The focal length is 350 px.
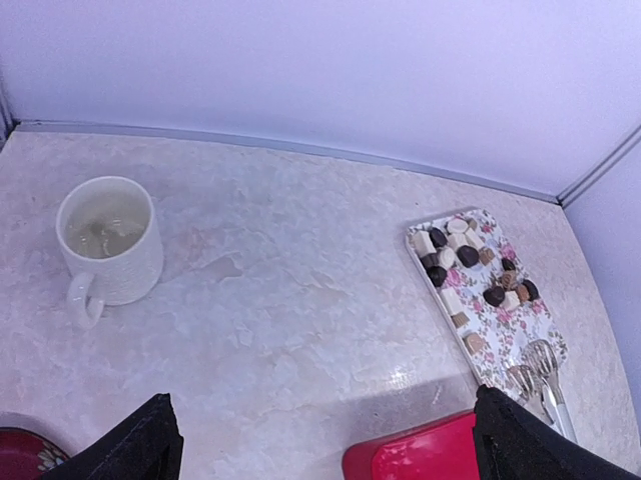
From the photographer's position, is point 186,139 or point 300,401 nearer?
point 300,401

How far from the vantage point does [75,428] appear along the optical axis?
230mm

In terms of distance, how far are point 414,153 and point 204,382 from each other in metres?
0.480

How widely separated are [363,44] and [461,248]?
31.0cm

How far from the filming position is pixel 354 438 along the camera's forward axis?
315mm

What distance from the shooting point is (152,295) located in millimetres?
324

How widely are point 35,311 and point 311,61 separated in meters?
0.426

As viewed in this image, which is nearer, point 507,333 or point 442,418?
point 442,418

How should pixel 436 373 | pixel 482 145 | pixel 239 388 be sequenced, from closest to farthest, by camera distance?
pixel 239 388
pixel 436 373
pixel 482 145

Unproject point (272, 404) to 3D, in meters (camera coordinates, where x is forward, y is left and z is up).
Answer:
(0.310, 0.046, -0.156)

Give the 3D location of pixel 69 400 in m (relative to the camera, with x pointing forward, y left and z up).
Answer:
(0.241, 0.228, -0.145)

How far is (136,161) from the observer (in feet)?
1.306

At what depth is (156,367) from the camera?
0.290m

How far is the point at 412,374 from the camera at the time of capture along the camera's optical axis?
1.228 ft

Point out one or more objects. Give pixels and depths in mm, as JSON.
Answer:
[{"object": "white mug", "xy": [108, 241], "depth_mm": 322}]

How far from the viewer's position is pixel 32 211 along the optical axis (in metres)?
0.313

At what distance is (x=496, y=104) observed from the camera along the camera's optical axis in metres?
0.500

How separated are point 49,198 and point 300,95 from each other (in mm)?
349
